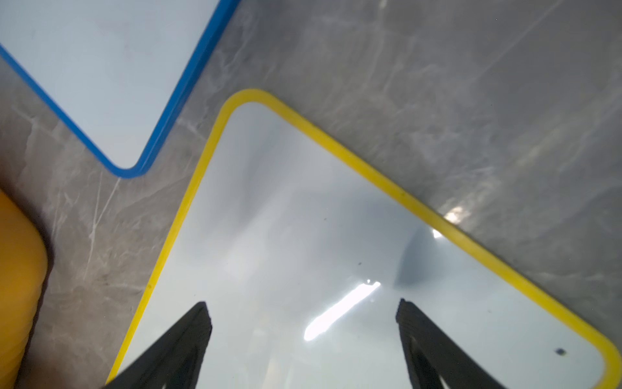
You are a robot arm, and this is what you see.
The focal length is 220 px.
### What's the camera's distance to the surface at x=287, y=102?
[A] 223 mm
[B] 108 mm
[B] 108 mm

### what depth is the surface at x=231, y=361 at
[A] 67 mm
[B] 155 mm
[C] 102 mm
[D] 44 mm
[B] 155 mm

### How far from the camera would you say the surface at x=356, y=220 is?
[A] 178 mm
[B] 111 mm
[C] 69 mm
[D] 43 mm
[B] 111 mm

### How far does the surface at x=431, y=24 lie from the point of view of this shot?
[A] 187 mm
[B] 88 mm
[B] 88 mm

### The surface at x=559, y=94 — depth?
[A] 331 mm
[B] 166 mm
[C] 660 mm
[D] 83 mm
[D] 83 mm

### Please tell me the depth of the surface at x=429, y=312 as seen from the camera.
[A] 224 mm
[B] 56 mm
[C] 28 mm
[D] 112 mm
[D] 112 mm

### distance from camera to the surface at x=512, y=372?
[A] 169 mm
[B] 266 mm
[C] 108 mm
[C] 108 mm

